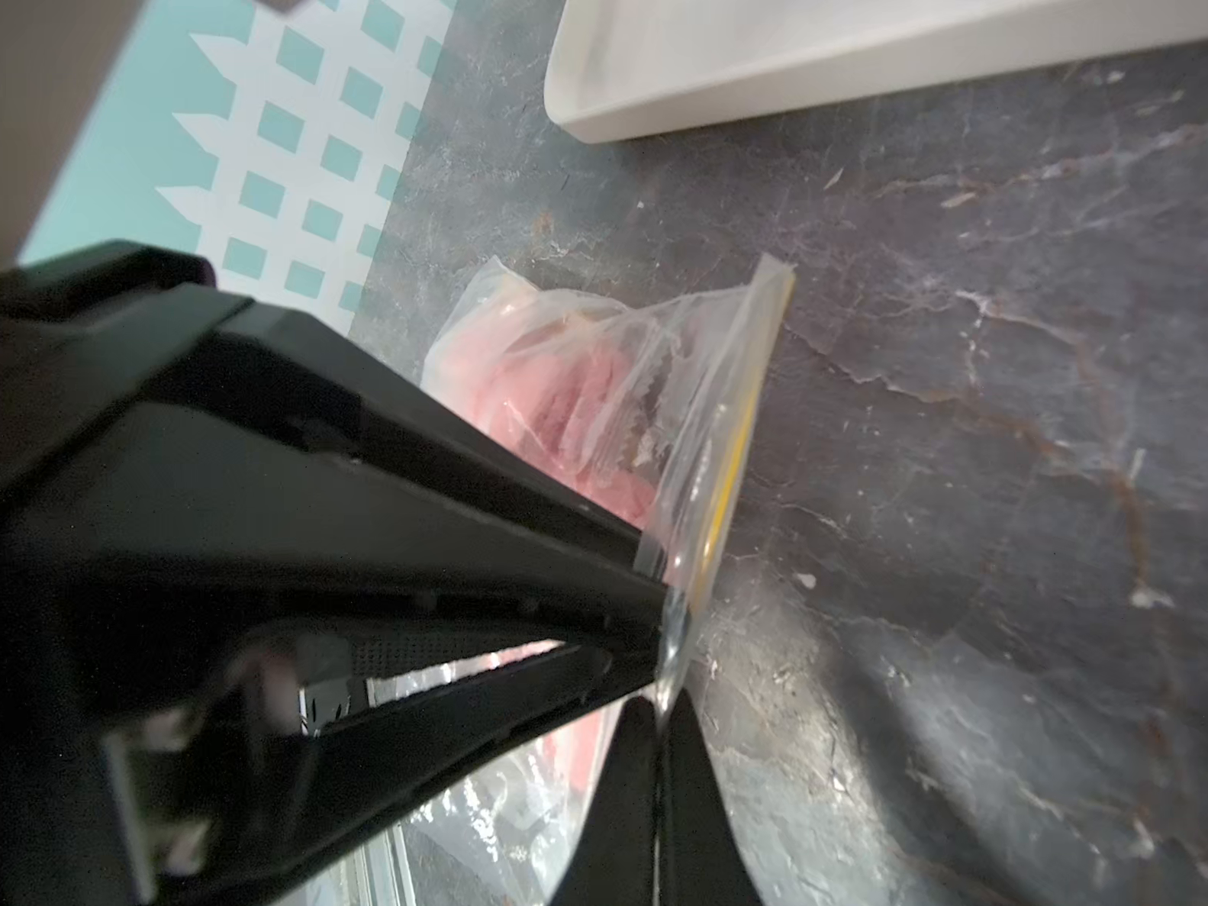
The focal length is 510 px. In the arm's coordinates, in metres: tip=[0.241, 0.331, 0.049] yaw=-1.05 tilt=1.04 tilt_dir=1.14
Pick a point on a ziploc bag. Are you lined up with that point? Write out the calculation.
Ziploc bag: pixel (568, 411)
Where the gripper would land if lowered straight down: (769, 712)
Error right in the image ≈ -0.061 m
Error up in the image ≈ 0.082 m
Image right, in the arm's axes = (cos(yaw), sin(yaw)) = (cos(-1.05), sin(-1.05)) = (0.498, -0.867)
Image up, in the arm's axes = (-sin(yaw), cos(yaw)) = (0.867, 0.498)
Move = error right * image right + error up * image up = -0.061 * (0.498, -0.867) + 0.082 * (0.867, 0.498) = (0.041, 0.094) m
Goal = tip + move = (0.241, 0.331) + (0.041, 0.094) = (0.282, 0.425) m
Distance to move = sqrt(0.041^2 + 0.094^2) = 0.103 m
Lined up (within 0.02 m)? 0.103 >= 0.02, so no
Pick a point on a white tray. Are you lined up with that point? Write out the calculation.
White tray: pixel (655, 65)
Where the gripper would land if lowered straight down: (769, 712)
Error right in the image ≈ -0.029 m
Error up in the image ≈ 0.210 m
Image right, in the arm's axes = (cos(yaw), sin(yaw)) = (cos(-1.05), sin(-1.05)) = (0.498, -0.867)
Image up, in the arm's axes = (-sin(yaw), cos(yaw)) = (0.867, 0.498)
Move = error right * image right + error up * image up = -0.029 * (0.498, -0.867) + 0.210 * (0.867, 0.498) = (0.168, 0.130) m
Goal = tip + move = (0.241, 0.331) + (0.168, 0.130) = (0.409, 0.461) m
Distance to move = sqrt(0.168^2 + 0.130^2) = 0.212 m
Lined up (within 0.02 m)? 0.212 >= 0.02, so no
